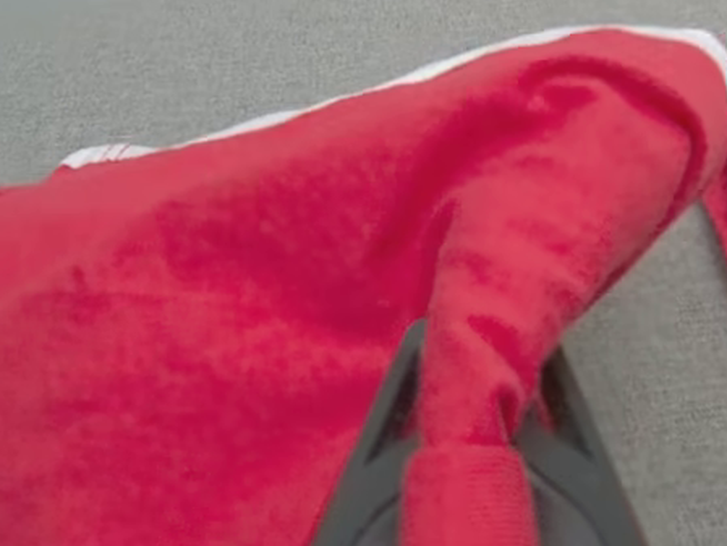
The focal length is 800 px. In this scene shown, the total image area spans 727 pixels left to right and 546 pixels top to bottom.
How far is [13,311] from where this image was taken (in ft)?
0.380

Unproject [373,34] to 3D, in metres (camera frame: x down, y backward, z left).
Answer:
(-0.092, -0.306, -0.004)

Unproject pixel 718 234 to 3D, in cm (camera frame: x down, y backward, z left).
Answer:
(-1.0, -20.4, -9.4)

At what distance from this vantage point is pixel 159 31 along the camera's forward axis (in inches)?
13.05

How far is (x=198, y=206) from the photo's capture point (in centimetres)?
11.1

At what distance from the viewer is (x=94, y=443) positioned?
0.110 meters

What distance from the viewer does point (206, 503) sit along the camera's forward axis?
0.362ft

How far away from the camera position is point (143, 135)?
0.274 metres

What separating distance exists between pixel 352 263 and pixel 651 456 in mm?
96

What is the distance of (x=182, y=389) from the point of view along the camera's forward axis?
0.110 meters

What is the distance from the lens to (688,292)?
0.196 m

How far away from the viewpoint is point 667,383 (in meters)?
0.179

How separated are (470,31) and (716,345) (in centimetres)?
16.4

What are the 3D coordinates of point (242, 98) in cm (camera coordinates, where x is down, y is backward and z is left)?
(-6.1, -28.2, 4.2)
